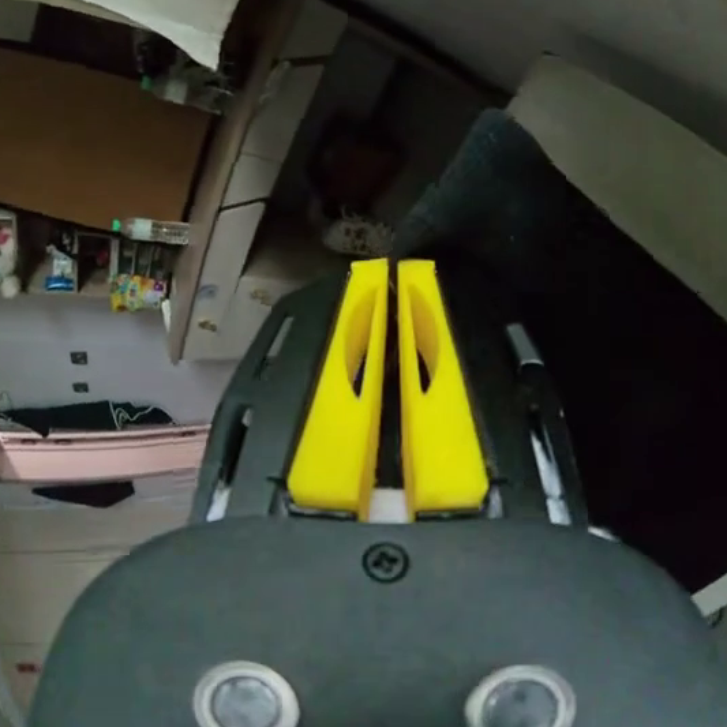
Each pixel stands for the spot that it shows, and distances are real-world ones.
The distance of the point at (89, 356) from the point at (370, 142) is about 2.03 m.
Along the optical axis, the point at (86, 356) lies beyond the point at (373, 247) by 0.44 m.
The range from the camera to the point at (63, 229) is 1.20 m.
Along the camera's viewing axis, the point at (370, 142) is 1.45 m out.
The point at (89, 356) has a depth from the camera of 2.05 m.
